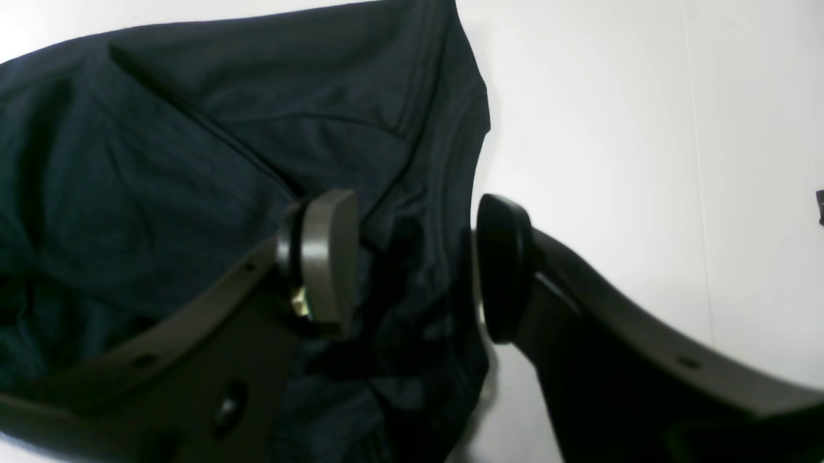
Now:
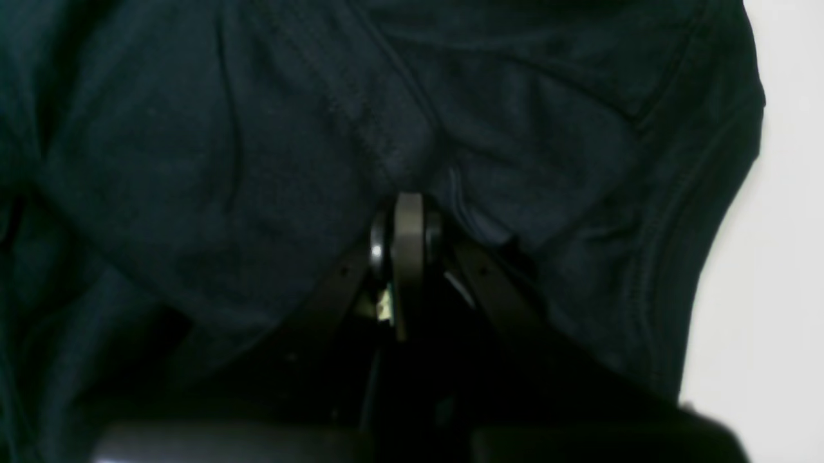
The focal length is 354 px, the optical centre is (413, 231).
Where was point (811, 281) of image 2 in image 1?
[486, 189]
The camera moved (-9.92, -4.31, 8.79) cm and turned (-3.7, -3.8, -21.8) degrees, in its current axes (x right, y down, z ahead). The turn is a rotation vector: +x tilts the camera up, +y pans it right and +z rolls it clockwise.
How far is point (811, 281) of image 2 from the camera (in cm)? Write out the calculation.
In image 1: (486, 189)
Lens distortion: too large to triangulate
Depth ≈ 15.3 cm
